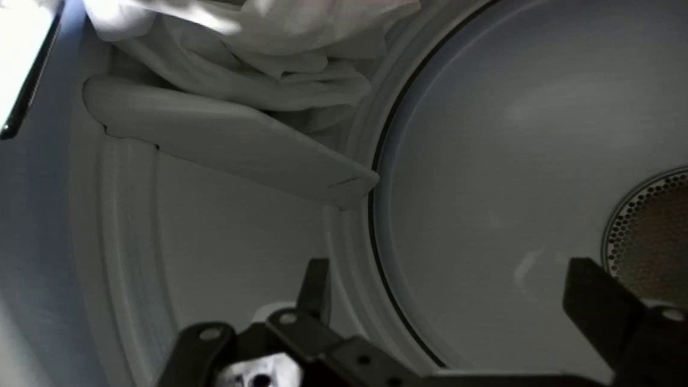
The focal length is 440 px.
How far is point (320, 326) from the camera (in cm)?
11.2
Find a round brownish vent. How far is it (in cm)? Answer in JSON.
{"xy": [682, 239], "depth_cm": 51.9}
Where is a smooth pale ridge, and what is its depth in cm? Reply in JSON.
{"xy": [221, 135], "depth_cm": 42.3}
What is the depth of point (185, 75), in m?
0.399
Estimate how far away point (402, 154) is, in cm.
69.1
